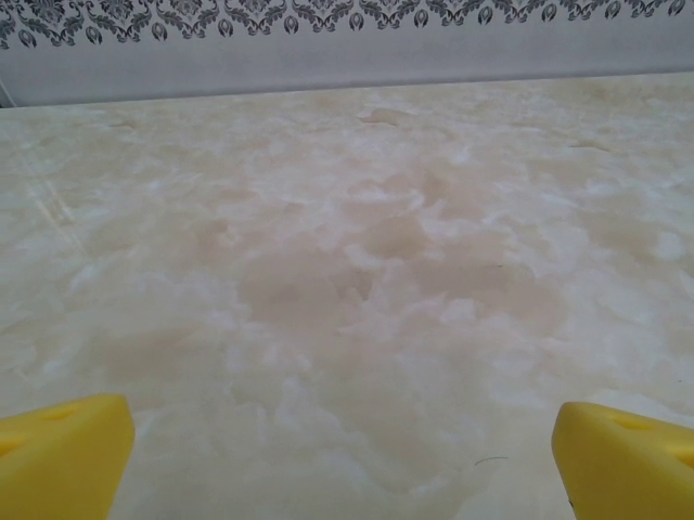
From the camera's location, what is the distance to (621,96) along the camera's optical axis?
36.1 centimetres

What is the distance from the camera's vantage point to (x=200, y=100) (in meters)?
0.38

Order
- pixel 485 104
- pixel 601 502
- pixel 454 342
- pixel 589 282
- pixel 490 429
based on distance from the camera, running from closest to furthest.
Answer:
pixel 601 502, pixel 490 429, pixel 454 342, pixel 589 282, pixel 485 104

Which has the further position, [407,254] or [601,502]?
[407,254]

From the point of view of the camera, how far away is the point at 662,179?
0.28 metres

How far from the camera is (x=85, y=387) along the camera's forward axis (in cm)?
18.9

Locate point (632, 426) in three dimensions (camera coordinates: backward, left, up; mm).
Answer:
(-77, -54, -30)

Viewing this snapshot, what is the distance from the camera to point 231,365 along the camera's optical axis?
0.20 metres

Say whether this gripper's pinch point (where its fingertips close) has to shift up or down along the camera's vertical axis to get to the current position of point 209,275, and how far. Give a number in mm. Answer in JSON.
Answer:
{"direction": "up", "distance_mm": 28}

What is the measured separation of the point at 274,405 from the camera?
181 millimetres

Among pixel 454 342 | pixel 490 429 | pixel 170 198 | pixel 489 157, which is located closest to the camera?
pixel 490 429

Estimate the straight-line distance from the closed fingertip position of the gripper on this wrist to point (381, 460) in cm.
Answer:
8.3

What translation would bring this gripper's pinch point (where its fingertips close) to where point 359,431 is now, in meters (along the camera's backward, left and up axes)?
(-0.078, -0.007, -0.034)

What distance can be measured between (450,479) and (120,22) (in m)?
0.43

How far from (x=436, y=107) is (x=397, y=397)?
261mm

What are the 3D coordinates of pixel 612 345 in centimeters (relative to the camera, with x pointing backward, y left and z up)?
(-19.6, -12.6, -3.8)

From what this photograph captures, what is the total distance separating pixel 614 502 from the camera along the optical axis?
0.07 meters

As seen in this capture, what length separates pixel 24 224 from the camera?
0.27 m

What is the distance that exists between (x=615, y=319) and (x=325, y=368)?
0.14 meters

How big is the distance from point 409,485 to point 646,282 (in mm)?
166

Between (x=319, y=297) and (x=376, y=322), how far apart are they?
33 millimetres

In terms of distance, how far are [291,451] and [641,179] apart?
0.916ft

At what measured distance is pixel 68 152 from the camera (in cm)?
32.6

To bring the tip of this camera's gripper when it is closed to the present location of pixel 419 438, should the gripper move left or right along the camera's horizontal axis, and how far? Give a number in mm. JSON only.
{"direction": "right", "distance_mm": 31}

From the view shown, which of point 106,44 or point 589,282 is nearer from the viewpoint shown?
point 589,282

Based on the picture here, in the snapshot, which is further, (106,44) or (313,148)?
(106,44)

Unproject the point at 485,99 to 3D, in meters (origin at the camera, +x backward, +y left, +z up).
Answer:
(-0.363, -0.124, 0.141)
